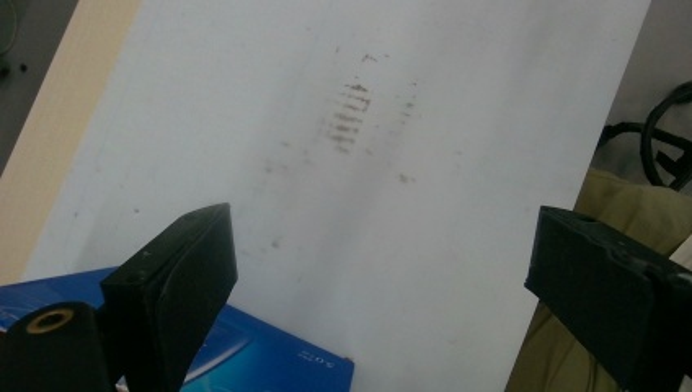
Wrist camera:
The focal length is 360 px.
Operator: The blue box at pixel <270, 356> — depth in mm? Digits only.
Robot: 292
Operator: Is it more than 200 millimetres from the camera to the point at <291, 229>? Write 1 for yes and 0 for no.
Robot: 1
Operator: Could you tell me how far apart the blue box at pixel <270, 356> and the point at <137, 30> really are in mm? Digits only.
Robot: 373
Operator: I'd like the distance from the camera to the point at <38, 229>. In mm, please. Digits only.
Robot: 398
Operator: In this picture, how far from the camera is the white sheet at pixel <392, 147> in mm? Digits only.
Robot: 360
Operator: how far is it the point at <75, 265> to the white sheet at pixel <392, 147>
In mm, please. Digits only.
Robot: 359
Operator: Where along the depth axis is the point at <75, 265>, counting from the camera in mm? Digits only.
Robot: 376
